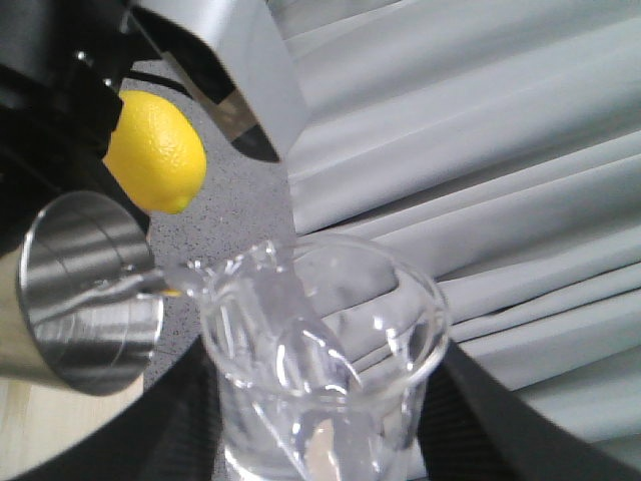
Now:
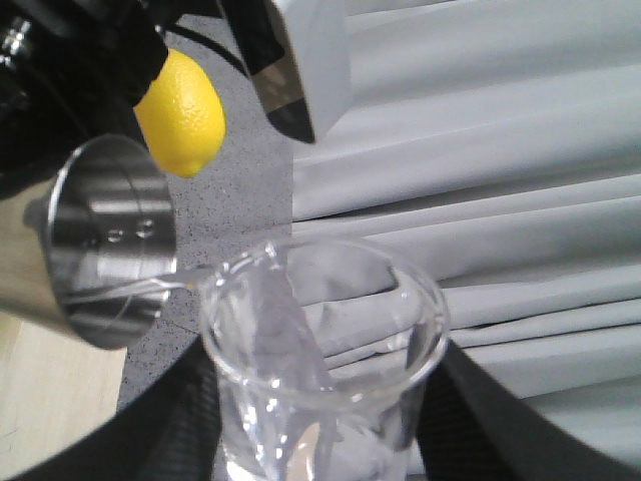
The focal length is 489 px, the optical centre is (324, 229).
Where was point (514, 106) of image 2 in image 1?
[498, 86]
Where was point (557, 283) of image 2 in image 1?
[568, 255]
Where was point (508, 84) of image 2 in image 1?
[489, 65]
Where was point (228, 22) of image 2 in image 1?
[164, 66]
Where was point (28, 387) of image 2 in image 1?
[47, 442]
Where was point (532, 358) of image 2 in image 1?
[555, 335]
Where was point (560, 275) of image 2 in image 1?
[570, 246]
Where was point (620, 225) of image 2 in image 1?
[623, 188]
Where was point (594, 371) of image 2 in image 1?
[620, 338]
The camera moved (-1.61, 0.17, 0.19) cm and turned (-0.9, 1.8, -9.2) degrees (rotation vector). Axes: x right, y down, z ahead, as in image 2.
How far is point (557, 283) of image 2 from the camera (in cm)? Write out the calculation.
In image 1: (568, 255)
Lens distortion: small
With the camera's turn undone = (568, 255) rotated by (0.9, -1.8, 9.2) degrees = (542, 284)
Disparity in x = 542 - 557 = -15 px
Pixels from centre = 542 - 324 = 218 px
Depth = (focal length * move right - pixels from centre * move ahead) / disparity = (489 * (-1.61) - 218 * 0.19) / (-15) = (-787.29 - 41.42) / (-15) = -828.71 / (-15) = 55.2 cm
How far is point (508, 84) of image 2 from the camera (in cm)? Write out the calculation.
In image 1: (489, 65)
Lens distortion: small
With the camera's turn undone = (489, 65) rotated by (0.9, -1.8, 9.2) degrees = (497, 85)
Disparity in x = 497 - 508 = -11 px
Pixels from centre = 497 - 324 = 173 px
Depth = (focal length * move right - pixels from centre * move ahead) / disparity = (489 * (-1.61) - 173 * 0.19) / (-11) = (-787.29 - 32.87) / (-11) = -820.16 / (-11) = 74.6 cm
